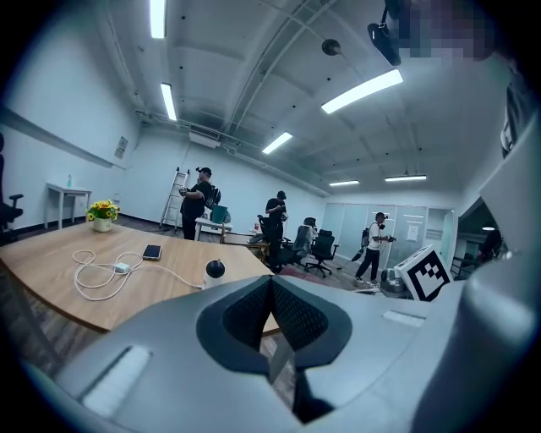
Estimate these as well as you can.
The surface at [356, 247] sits 173.6 inches from the camera.
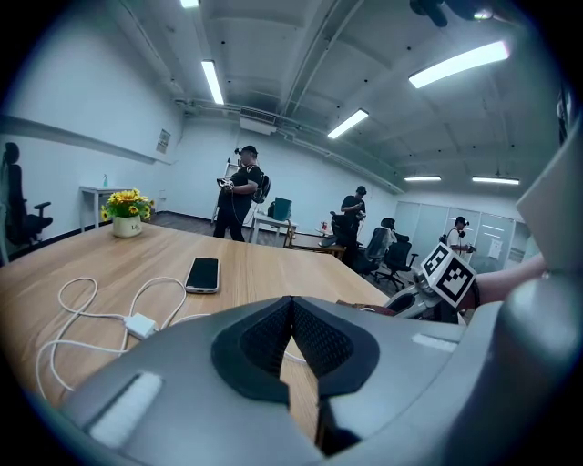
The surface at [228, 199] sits 63.7 inches from the camera.
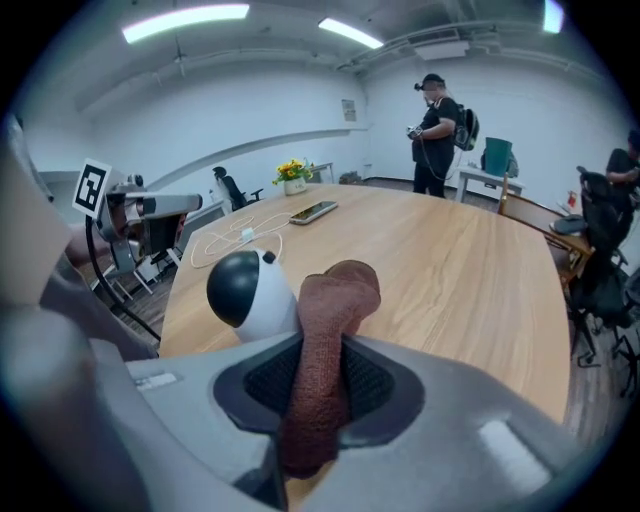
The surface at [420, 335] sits 5.2 inches from the camera.
